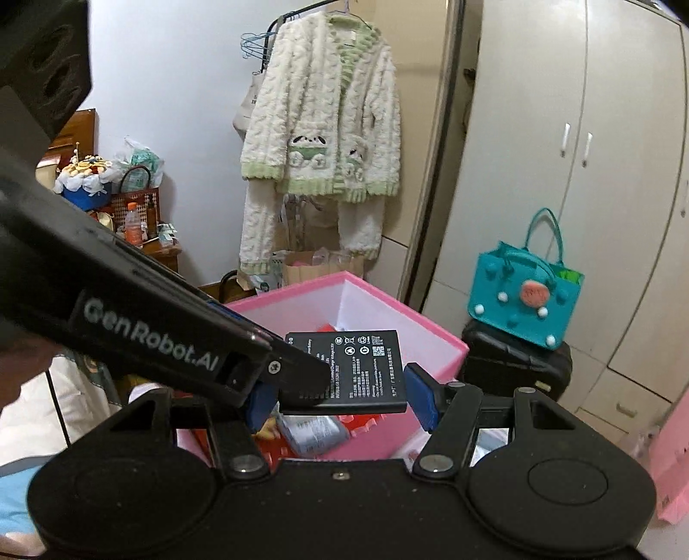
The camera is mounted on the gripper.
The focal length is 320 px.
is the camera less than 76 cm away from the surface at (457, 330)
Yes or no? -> No
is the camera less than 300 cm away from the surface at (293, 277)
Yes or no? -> Yes
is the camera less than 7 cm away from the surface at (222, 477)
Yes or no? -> Yes
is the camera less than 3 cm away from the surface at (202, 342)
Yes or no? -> No
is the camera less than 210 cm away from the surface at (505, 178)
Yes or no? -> Yes
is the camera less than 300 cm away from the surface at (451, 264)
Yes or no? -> Yes
